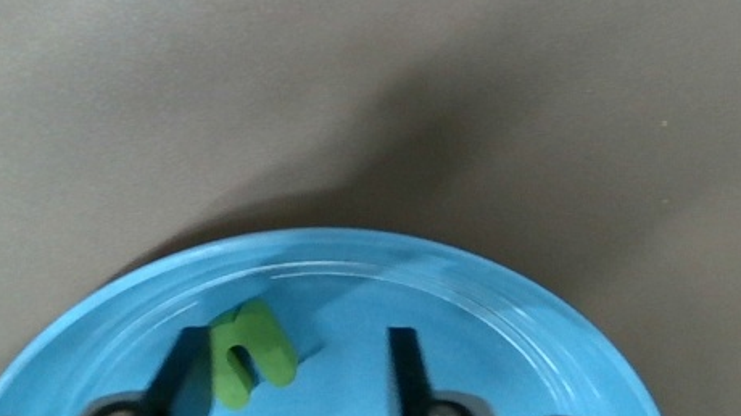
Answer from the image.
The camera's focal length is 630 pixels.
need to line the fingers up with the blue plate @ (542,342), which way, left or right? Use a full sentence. To grasp the blue plate @ (542,342), the jaws have to slide right.
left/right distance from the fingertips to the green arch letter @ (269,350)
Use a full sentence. The lateral shift required before the jaws line up with the green arch letter @ (269,350) is 0.3 inches to the left.
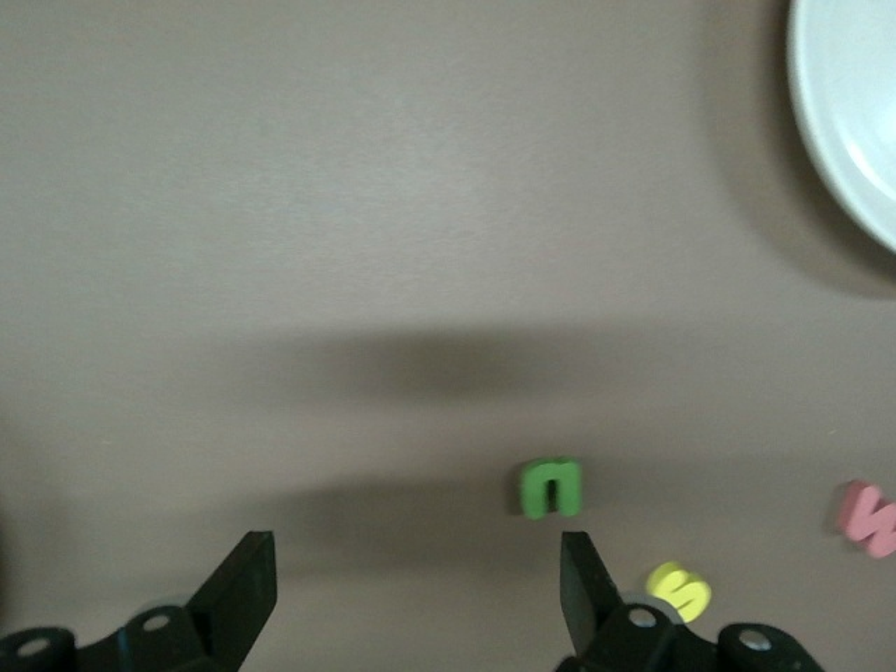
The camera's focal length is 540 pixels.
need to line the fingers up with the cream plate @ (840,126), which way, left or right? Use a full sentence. To grasp the cream plate @ (840,126), the jaws have to slide right.
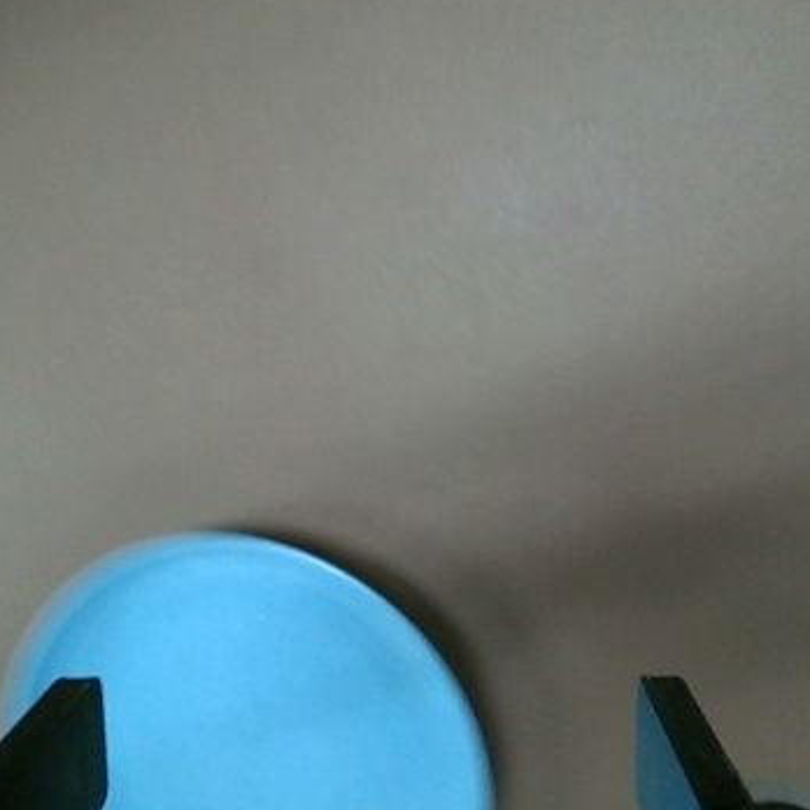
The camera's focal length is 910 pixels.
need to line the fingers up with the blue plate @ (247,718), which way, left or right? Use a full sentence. To grasp the blue plate @ (247,718), the jaws have to slide left.
